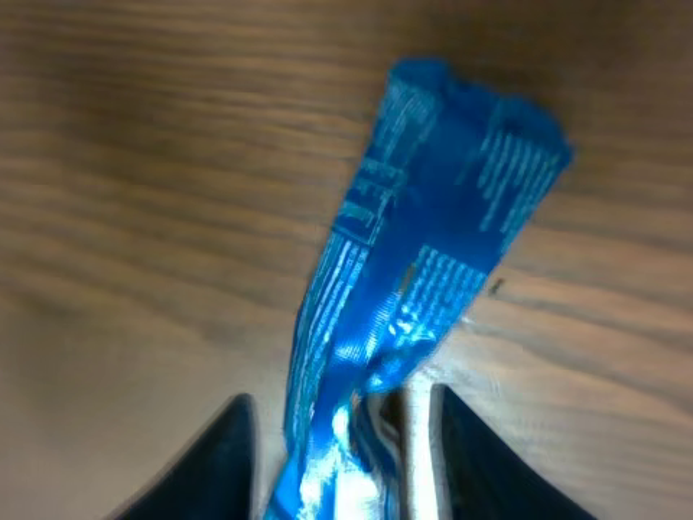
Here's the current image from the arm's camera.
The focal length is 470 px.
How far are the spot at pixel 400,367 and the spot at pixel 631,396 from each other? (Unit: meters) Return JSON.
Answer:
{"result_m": 0.085}
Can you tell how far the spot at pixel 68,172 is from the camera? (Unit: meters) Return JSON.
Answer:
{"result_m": 0.191}
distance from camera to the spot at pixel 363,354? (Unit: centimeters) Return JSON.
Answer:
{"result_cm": 13.8}
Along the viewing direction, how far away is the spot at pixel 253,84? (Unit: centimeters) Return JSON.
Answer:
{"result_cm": 16.9}
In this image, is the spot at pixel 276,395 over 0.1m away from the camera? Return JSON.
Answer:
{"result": true}
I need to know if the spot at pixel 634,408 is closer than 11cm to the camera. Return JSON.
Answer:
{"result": false}
